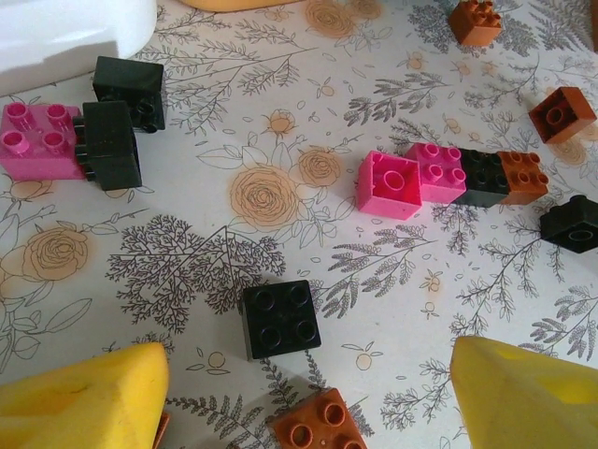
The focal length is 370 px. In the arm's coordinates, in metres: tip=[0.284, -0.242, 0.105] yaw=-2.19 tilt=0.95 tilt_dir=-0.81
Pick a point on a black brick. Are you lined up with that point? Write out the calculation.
Black brick: at (280, 318)
Going straight down, the gripper lands at: (259, 381)
Error right in the image: about 0.006 m
Error up in the image: about 0.025 m
Image right, in the arm's axes = (cos(yaw), sin(yaw)) = (cos(-2.19), sin(-2.19)) = (-0.580, -0.814)
Image up, in the arm's axes = (-sin(yaw), cos(yaw)) = (0.814, -0.580)
Move = error right * image right + error up * image up = 0.006 * (-0.580, -0.814) + 0.025 * (0.814, -0.580) = (0.017, -0.019) m
New position = tip + move = (0.284, -0.242) + (0.017, -0.019) = (0.301, -0.261) m
Length of the move = sqrt(0.017^2 + (-0.019)^2) = 0.025 m
Lined up (within 0.02 m)? 0.025 >= 0.02, so no
